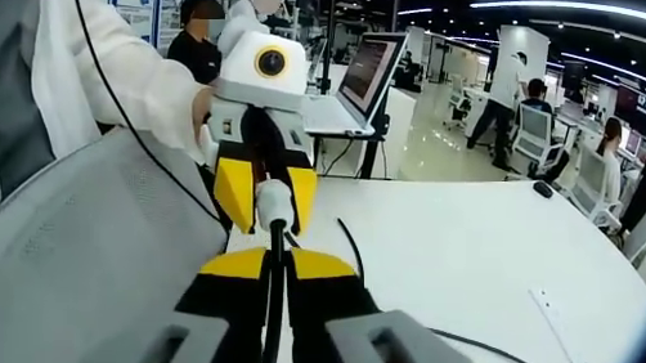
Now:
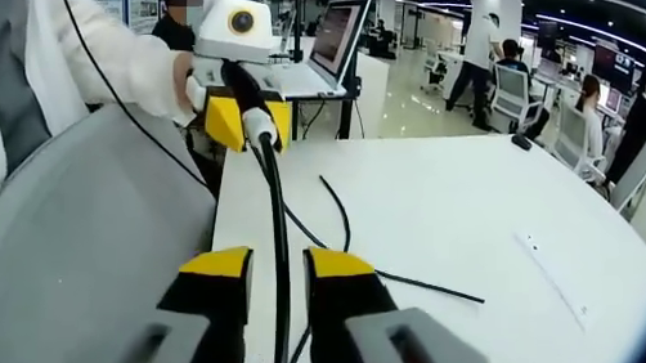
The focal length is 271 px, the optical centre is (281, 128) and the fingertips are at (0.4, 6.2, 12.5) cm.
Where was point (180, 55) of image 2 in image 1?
[201, 91]
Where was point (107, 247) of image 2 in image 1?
[106, 280]
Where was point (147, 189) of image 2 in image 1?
[155, 222]
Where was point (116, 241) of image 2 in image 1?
[116, 274]
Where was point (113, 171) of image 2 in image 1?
[122, 200]
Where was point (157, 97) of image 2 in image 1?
[173, 129]
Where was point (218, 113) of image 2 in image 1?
[227, 183]
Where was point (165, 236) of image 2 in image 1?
[169, 271]
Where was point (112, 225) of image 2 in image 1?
[113, 259]
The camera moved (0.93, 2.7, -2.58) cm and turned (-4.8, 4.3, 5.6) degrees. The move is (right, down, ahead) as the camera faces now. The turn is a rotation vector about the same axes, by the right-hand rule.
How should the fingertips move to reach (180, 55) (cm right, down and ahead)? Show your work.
In image 1: (201, 91)
Lens distortion: too large to triangulate
Depth: about 30.3 cm
Right of the camera: about -12.1 cm
Down from the camera: about -8.7 cm
Offset = (right, down, depth) - fingertips = (-12.1, -8.7, 30.3) - (0.4, 6.2, 12.5) = (-12.5, -14.9, 17.8) cm
Between the fingers? no
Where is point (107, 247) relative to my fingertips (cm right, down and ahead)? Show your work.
In image 1: (106, 280)
Lens distortion: too large to triangulate
Depth: about 22.0 cm
Right of the camera: about -18.1 cm
Down from the camera: about 12.5 cm
Offset = (right, down, depth) - fingertips = (-18.1, 12.5, 22.0) - (0.4, 6.2, 12.5) = (-18.5, 6.3, 9.5) cm
Between the fingers? no
